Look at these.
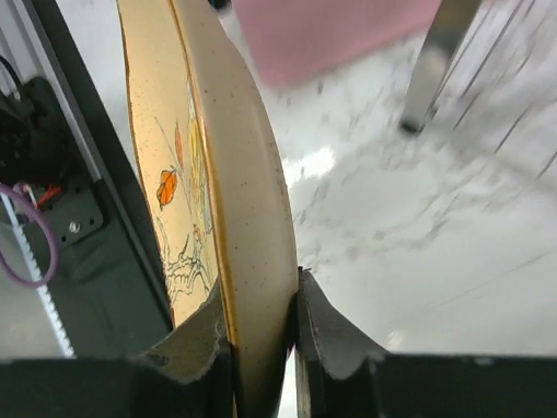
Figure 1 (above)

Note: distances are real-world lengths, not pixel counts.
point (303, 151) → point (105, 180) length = 227 millimetres.
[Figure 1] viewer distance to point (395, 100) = 413 millimetres.
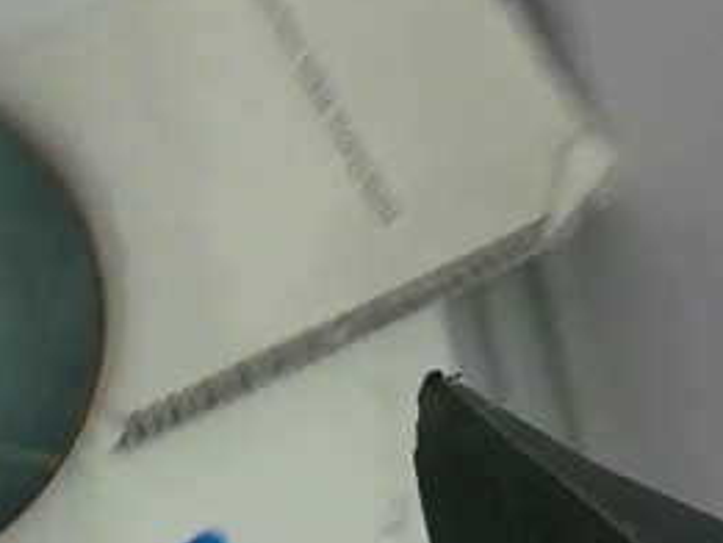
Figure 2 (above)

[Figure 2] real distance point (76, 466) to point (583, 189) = 238 millimetres.
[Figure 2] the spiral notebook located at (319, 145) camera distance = 473 millimetres.
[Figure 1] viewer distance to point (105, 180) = 480 millimetres.
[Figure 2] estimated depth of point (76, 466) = 427 millimetres.
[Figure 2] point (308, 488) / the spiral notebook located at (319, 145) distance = 145 millimetres.
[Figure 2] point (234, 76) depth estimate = 475 millimetres.
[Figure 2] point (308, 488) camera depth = 447 millimetres.
